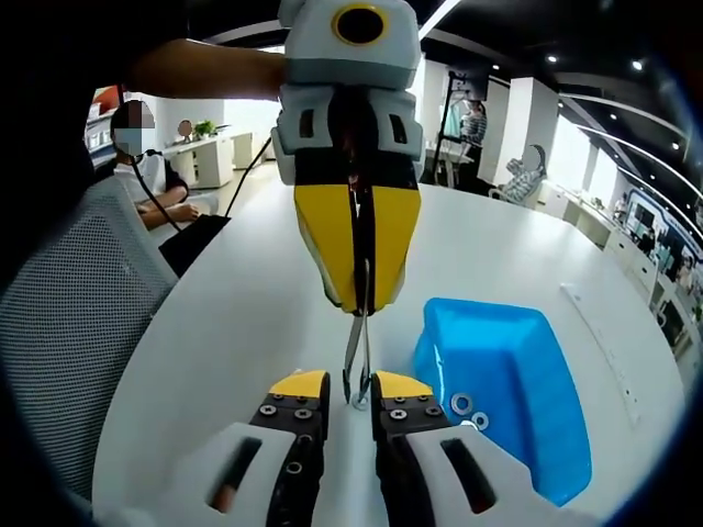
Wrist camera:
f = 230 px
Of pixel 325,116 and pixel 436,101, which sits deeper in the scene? Pixel 436,101
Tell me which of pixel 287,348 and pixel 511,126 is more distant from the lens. Pixel 511,126
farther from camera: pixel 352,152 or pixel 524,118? Pixel 524,118
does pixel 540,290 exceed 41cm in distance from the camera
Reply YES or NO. NO
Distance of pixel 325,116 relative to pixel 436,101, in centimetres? Around 408.4cm
